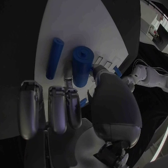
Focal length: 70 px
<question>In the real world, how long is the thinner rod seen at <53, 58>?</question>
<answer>5.2 centimeters</answer>
